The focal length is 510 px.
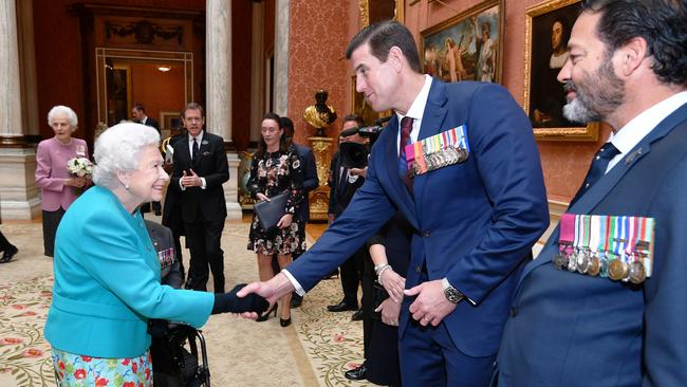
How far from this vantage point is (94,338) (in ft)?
5.65

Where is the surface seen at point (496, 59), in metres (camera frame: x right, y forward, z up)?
(1.46, 4.90, 1.28)

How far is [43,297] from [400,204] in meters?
4.48

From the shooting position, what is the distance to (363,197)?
2.03 meters

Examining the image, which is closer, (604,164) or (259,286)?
(604,164)

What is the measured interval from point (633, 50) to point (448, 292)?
83 cm

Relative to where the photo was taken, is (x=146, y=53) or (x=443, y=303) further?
(x=146, y=53)

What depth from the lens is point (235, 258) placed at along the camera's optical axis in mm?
6703

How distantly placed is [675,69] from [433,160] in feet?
2.44

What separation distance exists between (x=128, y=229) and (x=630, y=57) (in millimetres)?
1509

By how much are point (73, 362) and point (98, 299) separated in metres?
0.24

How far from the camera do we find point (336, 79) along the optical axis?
9.45 metres

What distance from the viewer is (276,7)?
9.63 meters

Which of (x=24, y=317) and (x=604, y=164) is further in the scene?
(x=24, y=317)

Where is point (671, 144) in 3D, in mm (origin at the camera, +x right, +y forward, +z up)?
(607, 947, 91)

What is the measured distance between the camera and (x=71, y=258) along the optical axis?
1.70 meters

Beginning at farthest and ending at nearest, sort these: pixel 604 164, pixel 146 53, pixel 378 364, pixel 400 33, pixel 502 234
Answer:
1. pixel 146 53
2. pixel 378 364
3. pixel 400 33
4. pixel 502 234
5. pixel 604 164

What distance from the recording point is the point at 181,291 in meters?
1.77

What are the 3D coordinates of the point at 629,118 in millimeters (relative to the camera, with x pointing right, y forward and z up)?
(615, 1102, 160)

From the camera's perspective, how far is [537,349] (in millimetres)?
1119

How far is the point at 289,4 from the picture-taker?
358 inches

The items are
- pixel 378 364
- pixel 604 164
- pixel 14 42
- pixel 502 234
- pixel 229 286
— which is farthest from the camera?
pixel 14 42

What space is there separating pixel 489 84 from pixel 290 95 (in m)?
7.86
